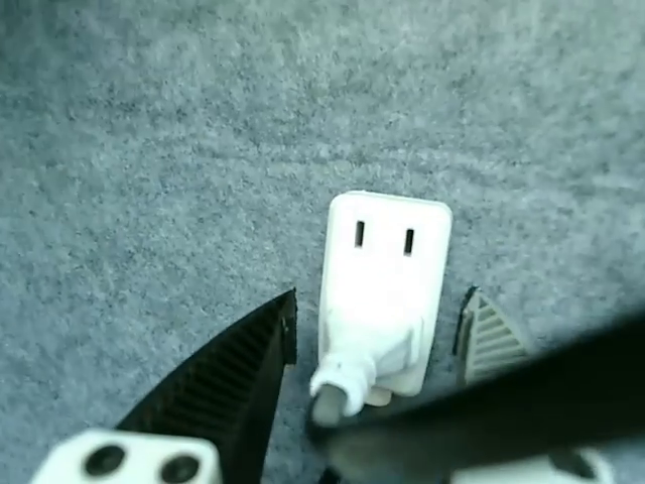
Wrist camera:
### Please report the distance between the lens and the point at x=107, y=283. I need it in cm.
Looking through the camera, the point at x=107, y=283 is about 15.0 cm away.

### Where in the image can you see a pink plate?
I can't answer that: there isn't a pink plate in the photo.

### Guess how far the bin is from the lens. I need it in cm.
I'd need a view that shows the bin, and this one doesn't.

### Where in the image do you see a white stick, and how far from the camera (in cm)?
I can't see the white stick here.

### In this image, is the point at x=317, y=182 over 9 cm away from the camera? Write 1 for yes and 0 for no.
1

